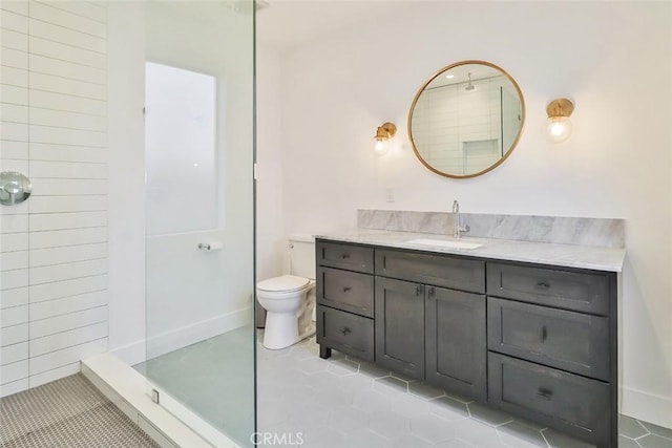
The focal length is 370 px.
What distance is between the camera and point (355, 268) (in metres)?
2.37

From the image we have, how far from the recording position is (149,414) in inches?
68.8

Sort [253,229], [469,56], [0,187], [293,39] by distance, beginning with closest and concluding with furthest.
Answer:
[253,229] → [0,187] → [469,56] → [293,39]

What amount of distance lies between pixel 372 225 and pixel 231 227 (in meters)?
1.29

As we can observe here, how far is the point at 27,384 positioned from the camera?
2137 mm

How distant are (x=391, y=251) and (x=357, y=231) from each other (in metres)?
0.64

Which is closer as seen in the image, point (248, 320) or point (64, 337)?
point (248, 320)

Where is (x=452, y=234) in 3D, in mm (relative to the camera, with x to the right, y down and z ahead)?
(770, 70, 2484)

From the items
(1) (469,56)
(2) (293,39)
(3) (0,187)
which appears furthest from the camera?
(2) (293,39)

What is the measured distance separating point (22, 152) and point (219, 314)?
1.45m

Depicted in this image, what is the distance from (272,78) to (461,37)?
1733 millimetres

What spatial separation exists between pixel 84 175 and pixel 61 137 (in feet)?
0.81

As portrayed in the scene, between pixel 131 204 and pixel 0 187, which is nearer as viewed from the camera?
pixel 0 187

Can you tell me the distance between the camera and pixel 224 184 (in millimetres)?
1955

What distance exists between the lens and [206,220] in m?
2.11

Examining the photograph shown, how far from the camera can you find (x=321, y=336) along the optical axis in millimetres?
2559

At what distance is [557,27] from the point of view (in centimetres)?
208

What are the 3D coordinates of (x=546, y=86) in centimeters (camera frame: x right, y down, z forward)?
(120, -78, 213)

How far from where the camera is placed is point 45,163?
2.19m

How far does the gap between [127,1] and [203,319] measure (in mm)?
2147

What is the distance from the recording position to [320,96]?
3223 millimetres

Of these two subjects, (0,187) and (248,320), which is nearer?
(248,320)

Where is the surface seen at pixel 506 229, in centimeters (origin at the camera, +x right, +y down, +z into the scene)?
(104, 3, 228)
